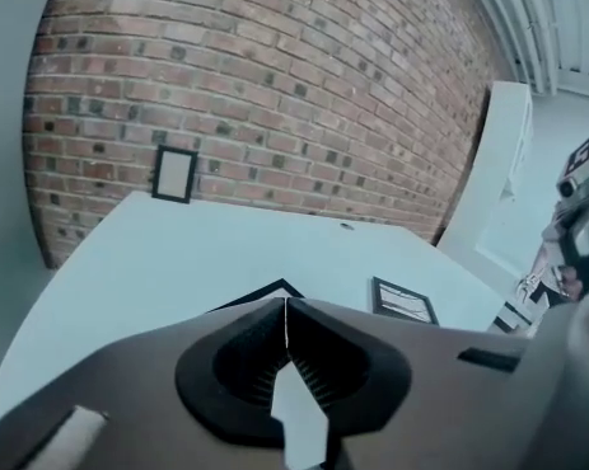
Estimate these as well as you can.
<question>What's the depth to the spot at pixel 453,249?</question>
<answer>1169mm</answer>
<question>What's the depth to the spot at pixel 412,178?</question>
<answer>896mm</answer>
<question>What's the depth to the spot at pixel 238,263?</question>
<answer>369mm</answer>
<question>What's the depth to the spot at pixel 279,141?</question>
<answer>553mm</answer>
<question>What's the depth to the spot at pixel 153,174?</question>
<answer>457mm</answer>
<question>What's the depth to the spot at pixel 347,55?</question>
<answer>467mm</answer>
